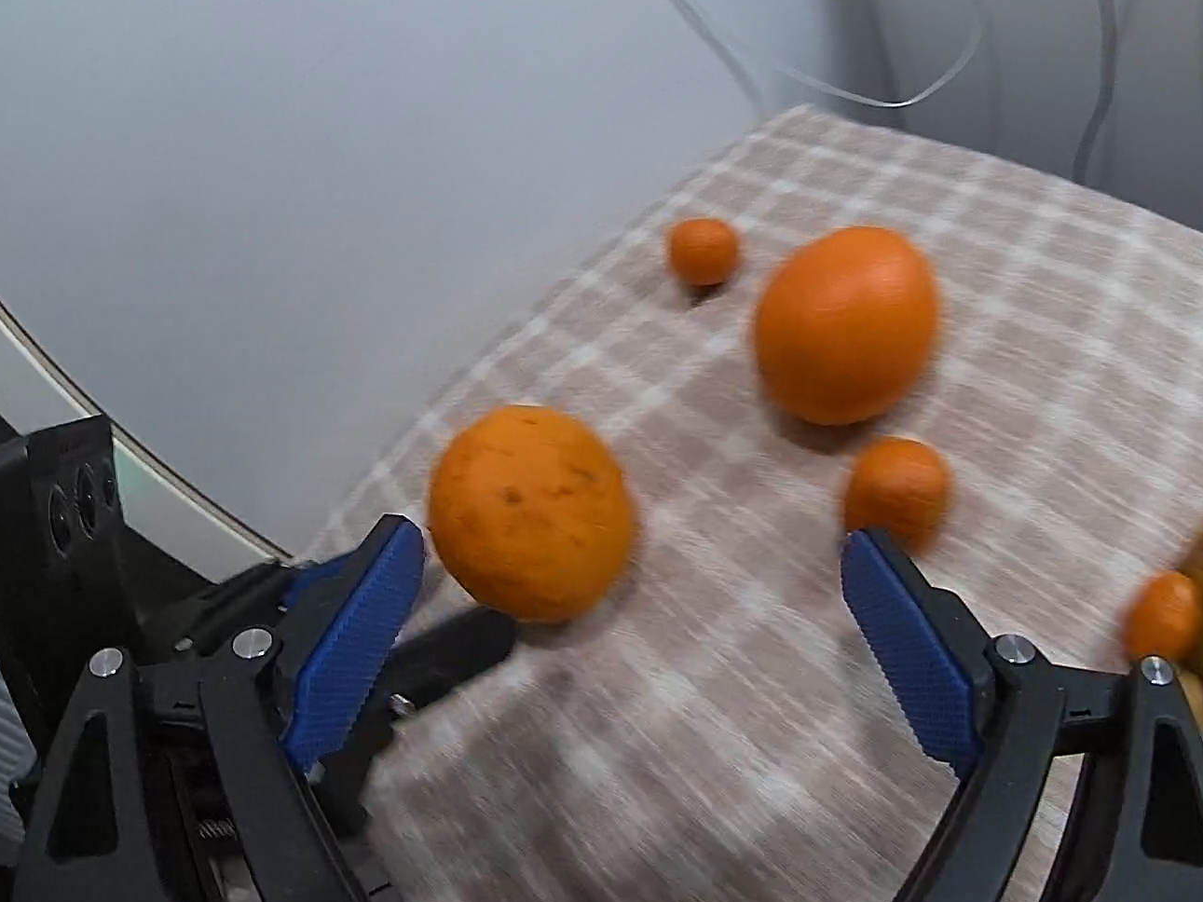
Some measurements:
**I'm about to grab the fruit at (531, 520). How wide is it?**
6.7 centimeters

